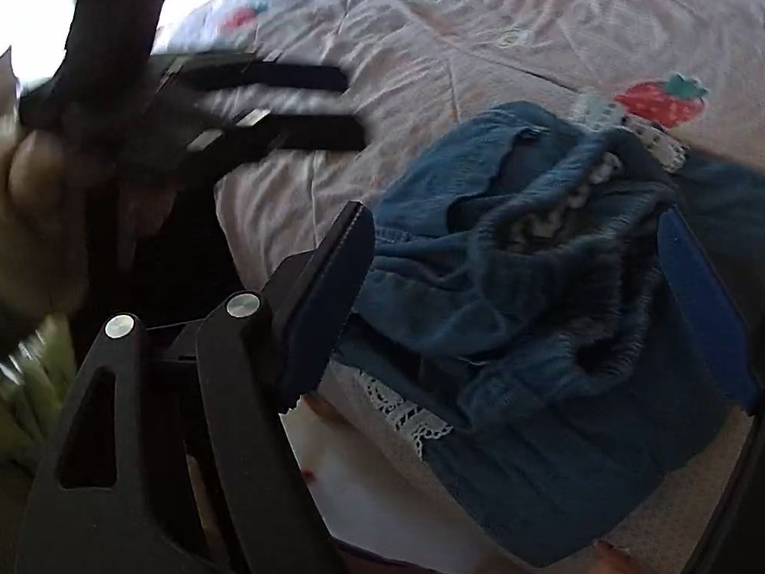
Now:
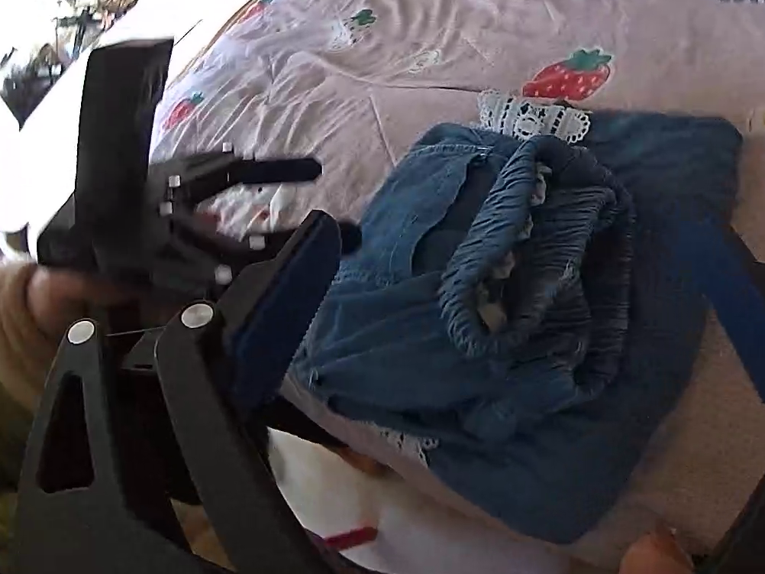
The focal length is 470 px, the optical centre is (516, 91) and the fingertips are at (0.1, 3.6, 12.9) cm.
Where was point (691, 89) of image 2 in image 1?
out of view
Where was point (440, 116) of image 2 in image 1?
[519, 99]
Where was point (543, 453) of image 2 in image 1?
[551, 475]
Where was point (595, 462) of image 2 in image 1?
[601, 497]
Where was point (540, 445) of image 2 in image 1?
[550, 464]
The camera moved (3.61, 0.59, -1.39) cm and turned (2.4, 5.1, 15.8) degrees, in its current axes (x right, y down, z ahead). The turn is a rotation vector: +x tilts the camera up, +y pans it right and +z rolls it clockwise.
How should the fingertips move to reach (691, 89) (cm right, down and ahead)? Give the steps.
Match in image 1: out of view, so can't triangulate
Estimated depth ≈ 29.6 cm
Right of the camera ≈ 11.6 cm
Down from the camera ≈ -0.1 cm
Offset = (right, down, depth) - fingertips = (11.6, -0.1, 29.6) - (0.1, 3.6, 12.9) = (11.5, -3.7, 16.7) cm
Is that point where the fingertips would close? no
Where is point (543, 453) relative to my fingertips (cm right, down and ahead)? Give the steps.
Match in image 1: (551, 475)
Lens distortion: too large to triangulate
Estimated depth ≈ 15.0 cm
Right of the camera ≈ 1.1 cm
Down from the camera ≈ 14.8 cm
Offset = (right, down, depth) - fingertips = (1.1, 14.8, 15.0) - (0.1, 3.6, 12.9) = (1.0, 11.2, 2.1) cm
Is that point where the fingertips would close? no
